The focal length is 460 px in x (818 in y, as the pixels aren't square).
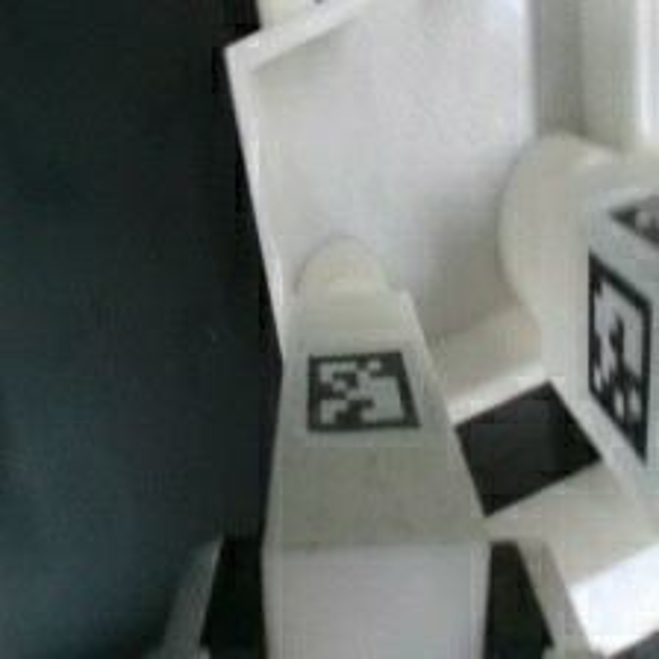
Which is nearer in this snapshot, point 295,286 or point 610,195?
point 610,195

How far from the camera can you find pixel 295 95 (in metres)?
0.136

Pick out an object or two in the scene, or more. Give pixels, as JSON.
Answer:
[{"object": "leg", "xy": [360, 398]}]

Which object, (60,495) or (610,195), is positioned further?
(60,495)

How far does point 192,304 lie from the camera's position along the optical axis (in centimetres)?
14.9

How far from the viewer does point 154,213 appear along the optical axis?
0.142m

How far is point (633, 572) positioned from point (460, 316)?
6.9cm

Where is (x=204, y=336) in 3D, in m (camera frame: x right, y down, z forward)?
(-0.042, 0.002, 0.151)

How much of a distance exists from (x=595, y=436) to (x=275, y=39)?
0.089m

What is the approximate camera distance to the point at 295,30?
0.110 metres

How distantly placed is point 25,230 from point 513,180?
0.147m

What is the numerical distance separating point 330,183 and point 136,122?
5.8 centimetres

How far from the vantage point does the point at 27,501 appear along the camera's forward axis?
0.158 m

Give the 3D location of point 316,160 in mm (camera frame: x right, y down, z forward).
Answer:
(-5, -28, 140)

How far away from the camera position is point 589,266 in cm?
10.0

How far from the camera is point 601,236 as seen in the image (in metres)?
0.097

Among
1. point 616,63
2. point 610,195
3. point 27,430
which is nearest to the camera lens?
point 610,195

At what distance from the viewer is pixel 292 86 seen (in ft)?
0.443
